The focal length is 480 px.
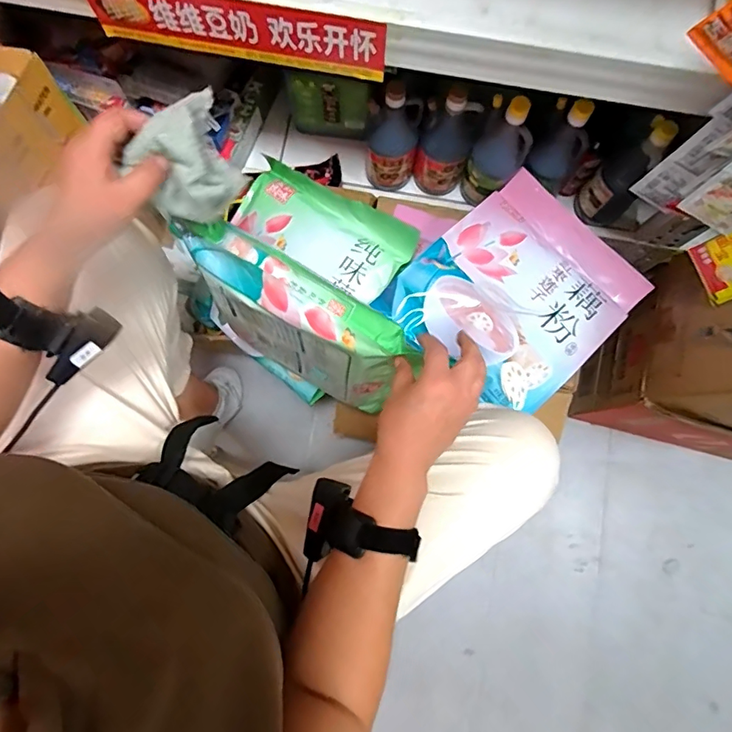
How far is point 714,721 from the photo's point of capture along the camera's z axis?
0.857 meters

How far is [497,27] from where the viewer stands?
51.1 cm

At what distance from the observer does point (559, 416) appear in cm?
78.2

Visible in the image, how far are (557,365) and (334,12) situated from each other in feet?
1.687

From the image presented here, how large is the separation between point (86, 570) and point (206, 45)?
0.594m

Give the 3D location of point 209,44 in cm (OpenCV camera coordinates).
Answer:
(-18.7, -38.4, 57.7)

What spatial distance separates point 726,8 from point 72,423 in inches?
26.66

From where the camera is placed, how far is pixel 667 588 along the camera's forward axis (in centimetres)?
88.7

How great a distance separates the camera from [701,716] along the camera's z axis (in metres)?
0.858

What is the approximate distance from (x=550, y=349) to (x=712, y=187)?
0.877 ft

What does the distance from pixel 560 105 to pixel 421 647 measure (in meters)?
0.928

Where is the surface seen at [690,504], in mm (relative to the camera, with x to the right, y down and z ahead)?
(615, 262, 914)

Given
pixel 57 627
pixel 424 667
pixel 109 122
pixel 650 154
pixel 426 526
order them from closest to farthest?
pixel 57 627 → pixel 109 122 → pixel 426 526 → pixel 650 154 → pixel 424 667

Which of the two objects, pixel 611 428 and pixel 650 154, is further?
pixel 611 428

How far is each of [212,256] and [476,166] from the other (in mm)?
462

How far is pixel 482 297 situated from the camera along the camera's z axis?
2.301ft

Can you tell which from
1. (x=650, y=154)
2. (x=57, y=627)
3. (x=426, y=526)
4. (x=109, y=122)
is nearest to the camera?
(x=57, y=627)

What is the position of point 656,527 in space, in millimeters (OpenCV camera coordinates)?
(553, 307, 918)

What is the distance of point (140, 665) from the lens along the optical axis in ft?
0.744

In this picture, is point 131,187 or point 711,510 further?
point 711,510

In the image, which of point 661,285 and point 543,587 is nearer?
point 661,285

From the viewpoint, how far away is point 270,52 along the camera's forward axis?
1.900 ft

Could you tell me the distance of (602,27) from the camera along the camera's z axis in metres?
0.504
